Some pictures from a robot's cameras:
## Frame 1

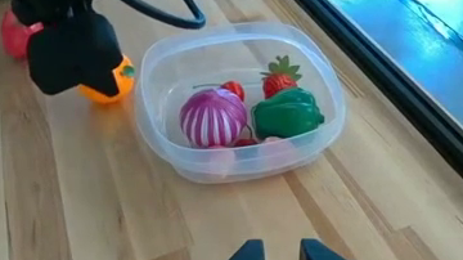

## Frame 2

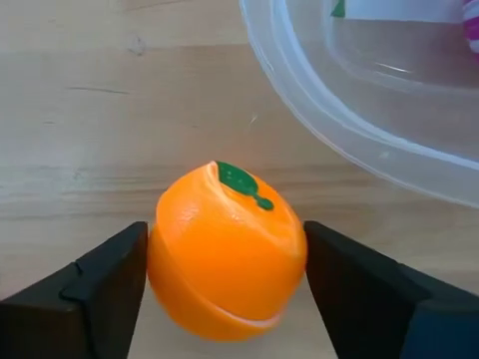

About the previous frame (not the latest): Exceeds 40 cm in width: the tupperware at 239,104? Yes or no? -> No.
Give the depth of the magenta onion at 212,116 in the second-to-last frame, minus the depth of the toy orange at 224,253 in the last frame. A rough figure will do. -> 26 cm.
